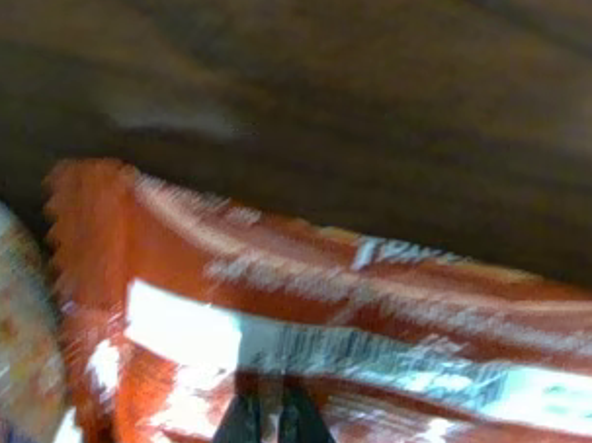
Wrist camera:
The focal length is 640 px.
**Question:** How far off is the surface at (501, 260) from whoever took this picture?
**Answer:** The range from the camera to the surface at (501, 260) is 0.103 meters.

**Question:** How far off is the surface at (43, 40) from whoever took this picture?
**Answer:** The range from the camera to the surface at (43, 40) is 0.087 meters.

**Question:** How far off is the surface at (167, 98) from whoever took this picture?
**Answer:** The range from the camera to the surface at (167, 98) is 0.091 meters.

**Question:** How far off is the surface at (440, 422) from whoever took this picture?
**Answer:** The range from the camera to the surface at (440, 422) is 0.094 meters.

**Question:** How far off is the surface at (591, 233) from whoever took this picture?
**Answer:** The range from the camera to the surface at (591, 233) is 0.101 meters.

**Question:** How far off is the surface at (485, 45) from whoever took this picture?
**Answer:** The range from the camera to the surface at (485, 45) is 0.088 meters.

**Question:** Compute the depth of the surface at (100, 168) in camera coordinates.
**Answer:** The distance from the camera to the surface at (100, 168) comes out to 0.093 meters.

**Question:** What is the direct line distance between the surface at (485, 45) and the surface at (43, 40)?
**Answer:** The distance of the surface at (485, 45) from the surface at (43, 40) is about 0.061 meters.

